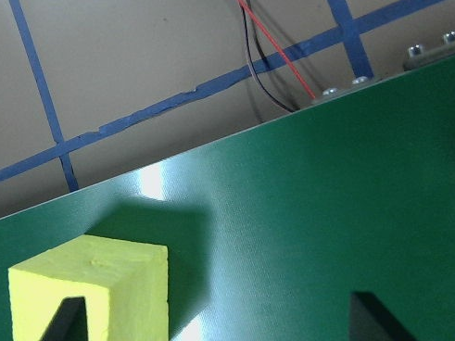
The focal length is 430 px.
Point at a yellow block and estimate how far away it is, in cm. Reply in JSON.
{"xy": [119, 275], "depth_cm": 20.6}
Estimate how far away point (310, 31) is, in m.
0.28
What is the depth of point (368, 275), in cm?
20.5
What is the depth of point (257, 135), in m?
0.22
